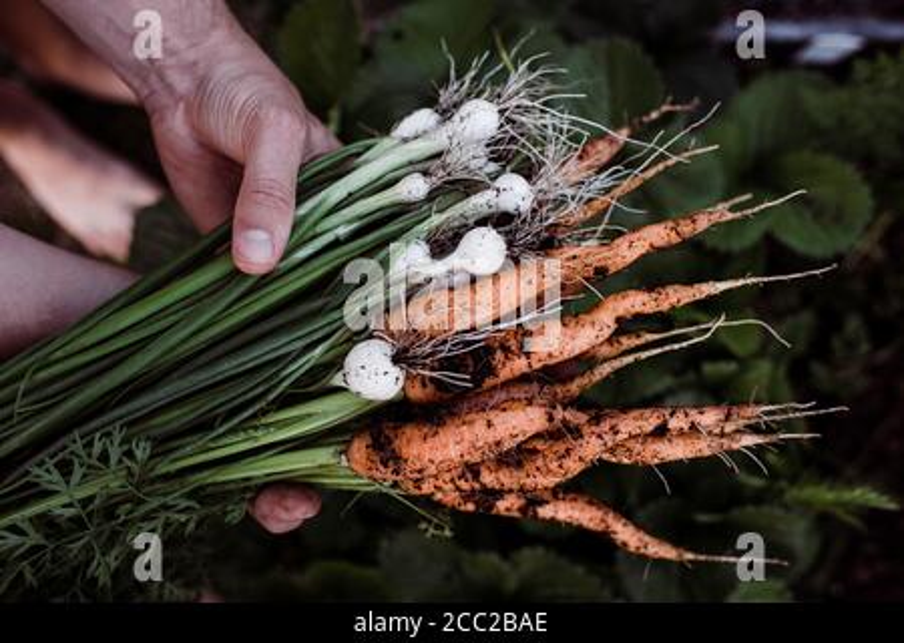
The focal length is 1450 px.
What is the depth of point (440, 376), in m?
0.561
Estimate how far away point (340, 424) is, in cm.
57.8
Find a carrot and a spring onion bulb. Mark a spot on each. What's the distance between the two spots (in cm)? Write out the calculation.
Carrot: pixel (563, 338), depth ≈ 55.7 cm
Spring onion bulb: pixel (459, 262), depth ≈ 54.9 cm
Difference across the image ≈ 4.9 cm
Depth difference = 55.7 - 54.9 = 0.8 cm
Straight-line distance = sqrt(difference across the image^2 + depth difference^2) = sqrt(4.9^2 + 0.8^2) = 5.0 cm
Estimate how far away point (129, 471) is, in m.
0.560
